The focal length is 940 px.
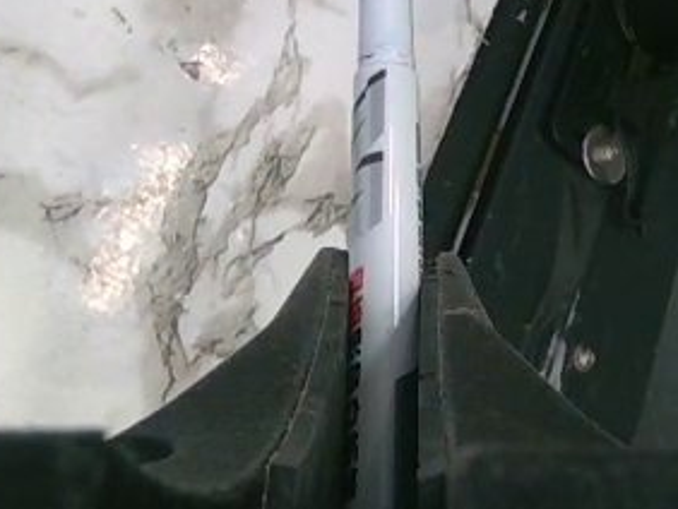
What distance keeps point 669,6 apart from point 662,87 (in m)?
0.050

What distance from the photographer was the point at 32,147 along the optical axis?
31.5cm

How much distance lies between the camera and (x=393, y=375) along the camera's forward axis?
116 millimetres

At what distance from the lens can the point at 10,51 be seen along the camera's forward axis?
0.312 meters

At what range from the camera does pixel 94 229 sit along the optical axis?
0.325 metres

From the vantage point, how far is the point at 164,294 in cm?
33.6

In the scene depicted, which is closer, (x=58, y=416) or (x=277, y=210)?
(x=58, y=416)

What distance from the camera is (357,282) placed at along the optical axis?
0.416 ft

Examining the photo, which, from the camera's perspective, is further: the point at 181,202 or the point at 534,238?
the point at 534,238

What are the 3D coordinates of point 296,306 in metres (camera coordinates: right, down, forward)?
(-0.005, 0.006, 0.119)

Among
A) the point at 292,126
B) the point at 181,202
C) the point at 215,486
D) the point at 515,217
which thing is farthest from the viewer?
the point at 515,217

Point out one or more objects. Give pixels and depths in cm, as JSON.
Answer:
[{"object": "white marker", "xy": [388, 70], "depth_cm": 13.6}]

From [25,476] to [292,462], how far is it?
39 mm

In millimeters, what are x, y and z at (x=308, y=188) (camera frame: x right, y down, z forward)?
(-11, -26, 368)

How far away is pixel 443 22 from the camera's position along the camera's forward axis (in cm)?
40.8

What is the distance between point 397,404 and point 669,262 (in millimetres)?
392

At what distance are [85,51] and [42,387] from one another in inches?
4.40

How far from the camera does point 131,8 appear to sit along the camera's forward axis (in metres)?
0.334
